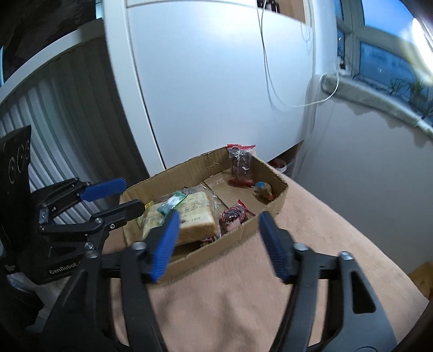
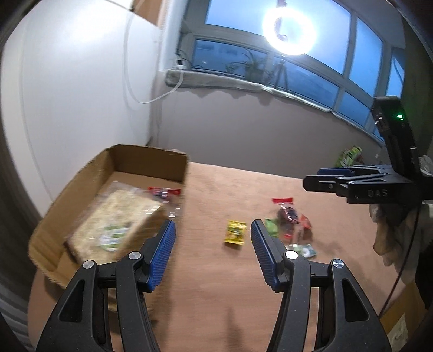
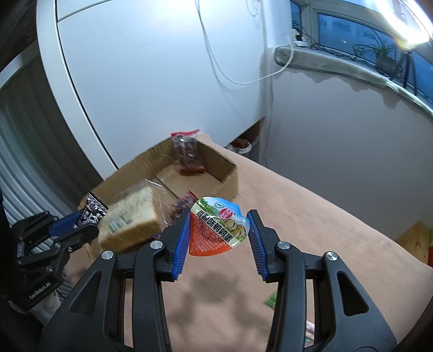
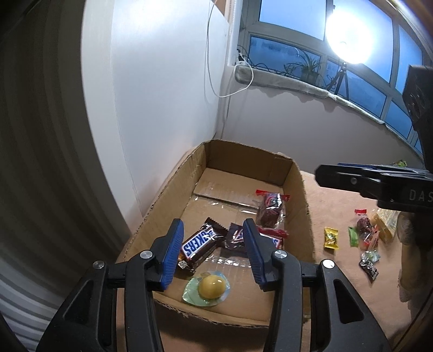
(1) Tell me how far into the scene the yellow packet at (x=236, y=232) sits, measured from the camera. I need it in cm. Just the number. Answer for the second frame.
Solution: 24.3
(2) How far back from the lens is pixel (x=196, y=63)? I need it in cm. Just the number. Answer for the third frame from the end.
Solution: 117.1
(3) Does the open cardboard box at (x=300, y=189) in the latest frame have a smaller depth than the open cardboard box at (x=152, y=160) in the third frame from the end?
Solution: Yes
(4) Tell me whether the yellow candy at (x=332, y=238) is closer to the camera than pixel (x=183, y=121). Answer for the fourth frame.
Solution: Yes
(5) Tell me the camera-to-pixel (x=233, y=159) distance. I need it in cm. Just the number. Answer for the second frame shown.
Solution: 84.6
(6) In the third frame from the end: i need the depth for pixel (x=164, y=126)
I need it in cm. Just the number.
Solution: 74.2
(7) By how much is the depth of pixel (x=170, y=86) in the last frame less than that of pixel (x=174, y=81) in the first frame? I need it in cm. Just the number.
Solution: 4.7
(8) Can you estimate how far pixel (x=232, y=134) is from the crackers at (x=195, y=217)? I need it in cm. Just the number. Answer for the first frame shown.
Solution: 28.0
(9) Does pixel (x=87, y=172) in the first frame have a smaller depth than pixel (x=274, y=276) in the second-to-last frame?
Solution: No
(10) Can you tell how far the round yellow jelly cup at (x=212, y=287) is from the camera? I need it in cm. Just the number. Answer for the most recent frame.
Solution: 14.2
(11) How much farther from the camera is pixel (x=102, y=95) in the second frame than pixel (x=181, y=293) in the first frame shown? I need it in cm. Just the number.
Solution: 9.0
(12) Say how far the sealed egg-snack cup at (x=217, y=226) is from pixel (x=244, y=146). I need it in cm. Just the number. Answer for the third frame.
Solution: 68.3
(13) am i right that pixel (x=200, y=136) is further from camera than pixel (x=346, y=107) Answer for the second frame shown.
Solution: No
